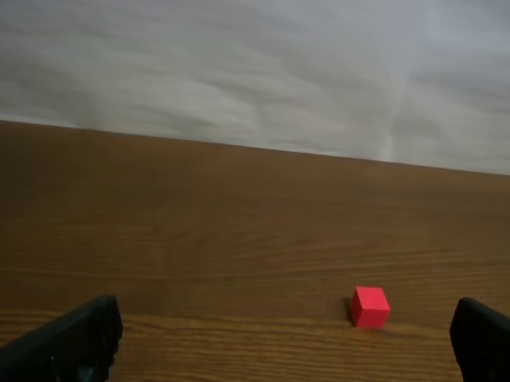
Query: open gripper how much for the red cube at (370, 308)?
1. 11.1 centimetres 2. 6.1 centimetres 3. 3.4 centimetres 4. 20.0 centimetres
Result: 3.
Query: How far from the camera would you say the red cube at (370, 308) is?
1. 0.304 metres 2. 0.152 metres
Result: 1.
